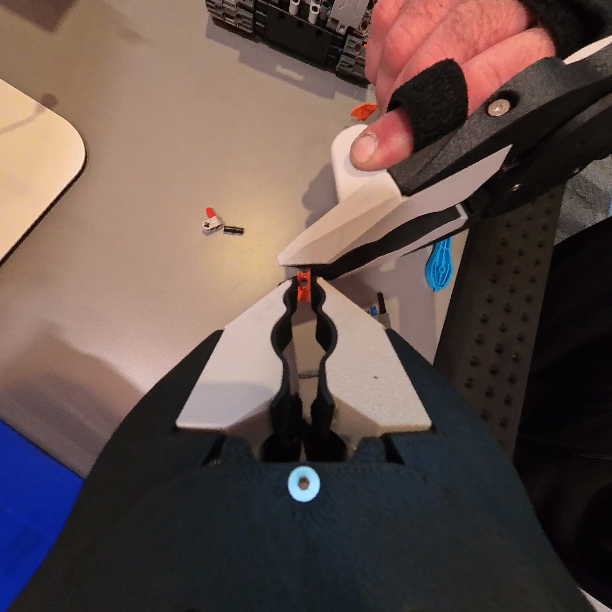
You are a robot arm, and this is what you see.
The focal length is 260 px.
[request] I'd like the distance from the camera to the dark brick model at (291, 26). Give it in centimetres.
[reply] I'd say 21.6 centimetres.
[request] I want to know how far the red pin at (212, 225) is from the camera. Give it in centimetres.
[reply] I'd say 20.2 centimetres.
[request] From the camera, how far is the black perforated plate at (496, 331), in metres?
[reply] About 0.253 metres.
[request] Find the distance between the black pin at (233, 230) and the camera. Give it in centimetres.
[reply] Around 21.0 centimetres.
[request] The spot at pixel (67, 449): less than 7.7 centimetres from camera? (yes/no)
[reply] no
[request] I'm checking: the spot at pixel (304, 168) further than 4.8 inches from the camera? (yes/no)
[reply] yes
